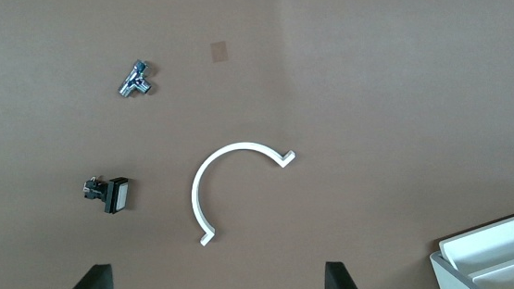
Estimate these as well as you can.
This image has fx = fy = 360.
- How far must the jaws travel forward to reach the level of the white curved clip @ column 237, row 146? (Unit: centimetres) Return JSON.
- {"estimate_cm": 39.1}
